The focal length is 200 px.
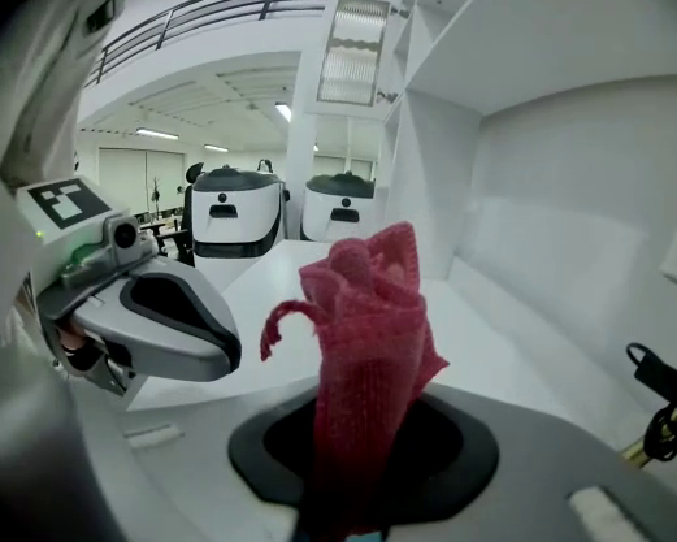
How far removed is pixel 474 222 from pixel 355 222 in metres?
0.768

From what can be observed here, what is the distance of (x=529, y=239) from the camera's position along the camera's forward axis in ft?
0.908

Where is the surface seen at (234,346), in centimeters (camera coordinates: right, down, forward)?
(-6.1, 4.3, 10.5)

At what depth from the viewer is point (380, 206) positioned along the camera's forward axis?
0.711 metres

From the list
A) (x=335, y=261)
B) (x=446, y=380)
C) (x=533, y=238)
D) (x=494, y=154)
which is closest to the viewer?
(x=335, y=261)

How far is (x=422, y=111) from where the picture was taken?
0.380m

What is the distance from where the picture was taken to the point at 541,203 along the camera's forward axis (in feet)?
0.798

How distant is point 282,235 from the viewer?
1.409m

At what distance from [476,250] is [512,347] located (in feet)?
0.946

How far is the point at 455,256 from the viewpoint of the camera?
1.687 ft

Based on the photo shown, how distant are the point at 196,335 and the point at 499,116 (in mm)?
666

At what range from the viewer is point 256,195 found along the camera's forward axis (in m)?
1.043

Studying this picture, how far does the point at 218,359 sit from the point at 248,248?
3.733ft

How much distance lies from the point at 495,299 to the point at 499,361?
154 millimetres

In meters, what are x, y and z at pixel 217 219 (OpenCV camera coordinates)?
(-0.678, -0.289, 1.024)

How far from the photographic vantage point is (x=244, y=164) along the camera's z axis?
5.092 m

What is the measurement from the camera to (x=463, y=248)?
50.4 centimetres

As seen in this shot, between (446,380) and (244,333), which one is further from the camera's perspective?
(244,333)

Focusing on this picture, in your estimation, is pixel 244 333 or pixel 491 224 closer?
pixel 244 333

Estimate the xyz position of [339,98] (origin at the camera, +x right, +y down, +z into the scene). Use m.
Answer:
(-0.016, -0.639, 0.602)

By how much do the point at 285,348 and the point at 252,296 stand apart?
163 millimetres

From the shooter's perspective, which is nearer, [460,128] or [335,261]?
[335,261]

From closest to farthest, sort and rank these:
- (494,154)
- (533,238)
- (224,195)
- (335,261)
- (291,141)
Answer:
(335,261)
(533,238)
(494,154)
(224,195)
(291,141)
